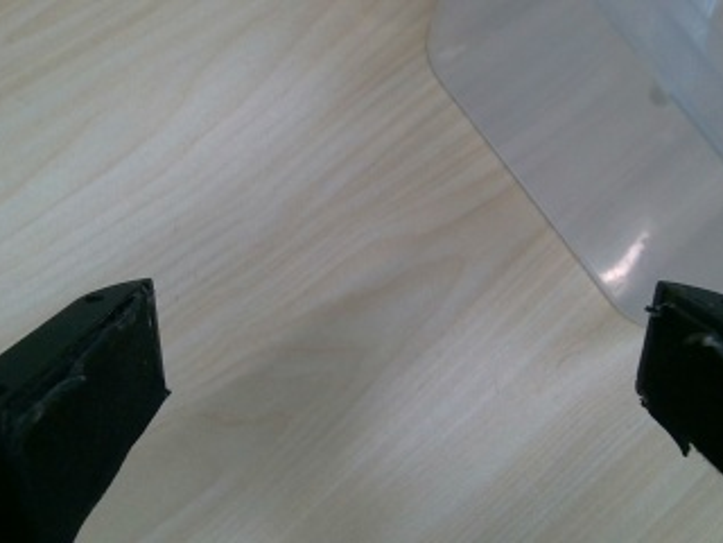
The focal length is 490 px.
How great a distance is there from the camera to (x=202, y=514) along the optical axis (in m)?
0.178

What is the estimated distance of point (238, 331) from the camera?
0.190m

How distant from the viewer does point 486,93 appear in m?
0.221

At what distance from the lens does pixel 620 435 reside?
0.663 ft

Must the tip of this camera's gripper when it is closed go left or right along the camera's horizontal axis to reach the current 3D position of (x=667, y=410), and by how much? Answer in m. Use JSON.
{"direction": "right", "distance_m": 0.044}

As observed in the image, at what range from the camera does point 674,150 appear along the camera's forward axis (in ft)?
0.750

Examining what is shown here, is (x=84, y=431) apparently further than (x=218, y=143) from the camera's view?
No

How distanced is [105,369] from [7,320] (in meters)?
0.143

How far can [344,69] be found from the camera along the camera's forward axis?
0.701ft

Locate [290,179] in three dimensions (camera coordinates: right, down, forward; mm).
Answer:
(-29, -38, 202)

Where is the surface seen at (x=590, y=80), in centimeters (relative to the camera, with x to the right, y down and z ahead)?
(10.7, -8.9, 22.9)

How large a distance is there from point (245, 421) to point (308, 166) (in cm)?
10.5

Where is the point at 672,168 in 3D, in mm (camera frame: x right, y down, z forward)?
(143, -47, 227)

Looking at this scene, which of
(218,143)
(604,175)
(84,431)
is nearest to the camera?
(84,431)

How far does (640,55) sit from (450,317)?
0.159 meters

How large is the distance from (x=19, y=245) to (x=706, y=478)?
0.955ft

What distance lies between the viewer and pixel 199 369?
0.610ft

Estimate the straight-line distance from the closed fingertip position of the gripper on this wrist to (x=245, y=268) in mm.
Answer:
97

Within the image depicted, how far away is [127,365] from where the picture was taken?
7.9 centimetres

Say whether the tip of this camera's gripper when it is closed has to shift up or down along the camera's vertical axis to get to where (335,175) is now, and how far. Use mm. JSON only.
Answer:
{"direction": "up", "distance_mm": 48}

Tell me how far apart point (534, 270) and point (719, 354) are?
0.458ft

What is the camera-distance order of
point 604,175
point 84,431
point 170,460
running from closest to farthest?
point 84,431 → point 170,460 → point 604,175

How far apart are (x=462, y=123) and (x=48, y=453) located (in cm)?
19.8

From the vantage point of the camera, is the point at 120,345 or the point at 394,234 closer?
the point at 120,345

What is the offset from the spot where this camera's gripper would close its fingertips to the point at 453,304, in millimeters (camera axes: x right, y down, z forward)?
(30, 6, 89)

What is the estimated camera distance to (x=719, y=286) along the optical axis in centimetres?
22.0

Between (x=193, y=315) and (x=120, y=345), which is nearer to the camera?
(x=120, y=345)
